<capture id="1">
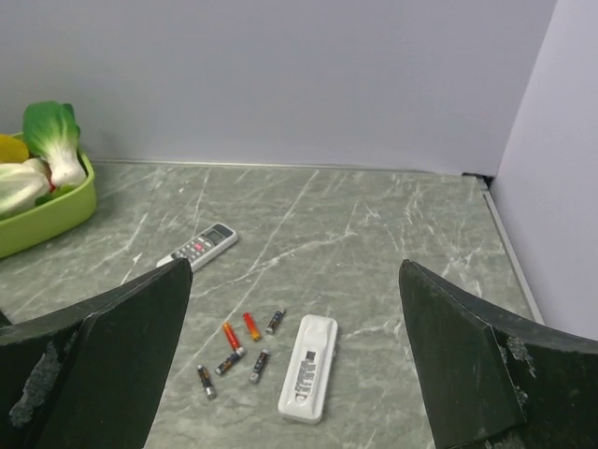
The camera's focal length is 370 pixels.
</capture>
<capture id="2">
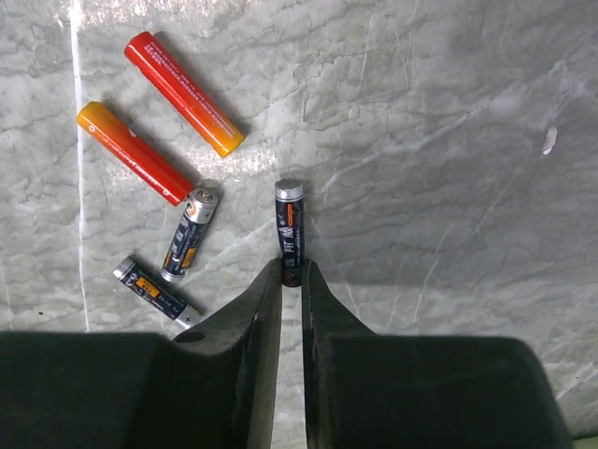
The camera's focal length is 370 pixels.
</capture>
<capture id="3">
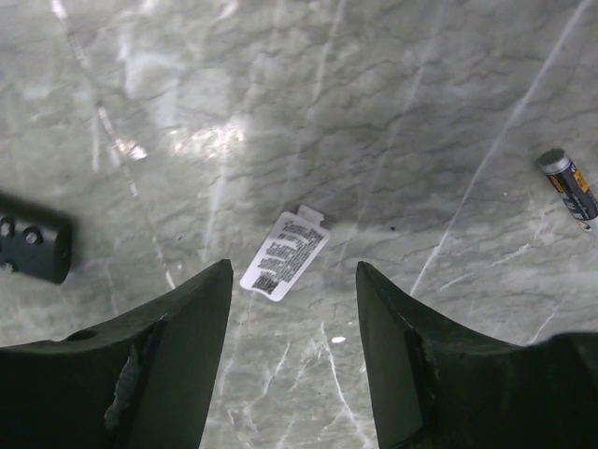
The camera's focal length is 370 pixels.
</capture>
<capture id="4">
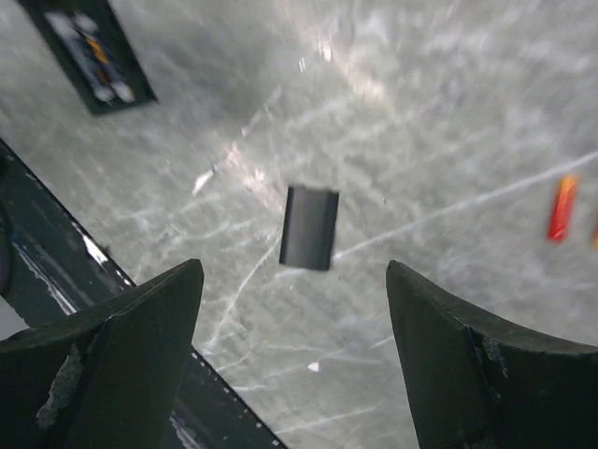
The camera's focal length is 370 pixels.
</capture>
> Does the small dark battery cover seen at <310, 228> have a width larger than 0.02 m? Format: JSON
{"result": true}
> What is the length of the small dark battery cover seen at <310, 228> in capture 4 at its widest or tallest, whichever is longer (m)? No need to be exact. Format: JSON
{"result_m": 0.06}
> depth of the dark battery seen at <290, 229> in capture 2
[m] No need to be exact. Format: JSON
{"result_m": 0.13}
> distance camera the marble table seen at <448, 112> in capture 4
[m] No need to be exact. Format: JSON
{"result_m": 0.25}
